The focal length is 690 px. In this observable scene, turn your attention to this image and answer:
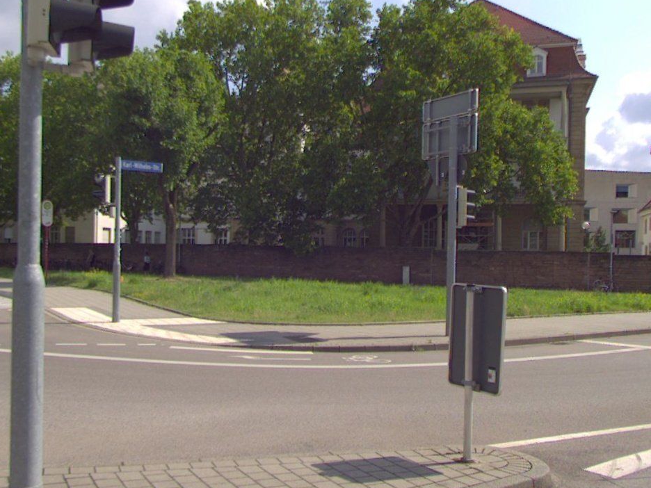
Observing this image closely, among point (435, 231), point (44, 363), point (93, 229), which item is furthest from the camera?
point (93, 229)

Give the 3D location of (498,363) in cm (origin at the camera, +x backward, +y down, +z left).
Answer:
(-1150, 190, -282)

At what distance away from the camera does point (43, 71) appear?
3.61 metres

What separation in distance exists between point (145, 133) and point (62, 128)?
2247 centimetres

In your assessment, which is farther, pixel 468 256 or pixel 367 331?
pixel 468 256

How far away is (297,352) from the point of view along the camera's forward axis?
39.9ft

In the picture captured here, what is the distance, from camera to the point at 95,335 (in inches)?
501

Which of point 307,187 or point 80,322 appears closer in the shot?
point 80,322

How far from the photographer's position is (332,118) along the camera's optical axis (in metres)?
43.1

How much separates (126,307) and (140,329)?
3792 mm

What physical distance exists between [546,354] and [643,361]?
160cm

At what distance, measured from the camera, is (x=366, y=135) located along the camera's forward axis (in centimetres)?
4129

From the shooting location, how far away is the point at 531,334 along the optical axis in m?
15.6

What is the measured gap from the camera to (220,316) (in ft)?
52.5

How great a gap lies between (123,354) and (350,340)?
4.63 m

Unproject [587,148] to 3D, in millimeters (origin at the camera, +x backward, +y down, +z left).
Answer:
(-54197, -7014, -19951)

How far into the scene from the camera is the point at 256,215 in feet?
144

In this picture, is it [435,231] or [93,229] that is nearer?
[435,231]

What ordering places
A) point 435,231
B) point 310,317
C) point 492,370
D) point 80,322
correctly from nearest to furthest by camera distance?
point 492,370 → point 80,322 → point 310,317 → point 435,231

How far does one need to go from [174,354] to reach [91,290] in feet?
40.3

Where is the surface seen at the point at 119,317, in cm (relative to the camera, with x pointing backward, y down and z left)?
(-1489, 154, 453)

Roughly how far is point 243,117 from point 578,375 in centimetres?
4209

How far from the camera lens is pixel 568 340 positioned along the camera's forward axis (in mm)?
15561
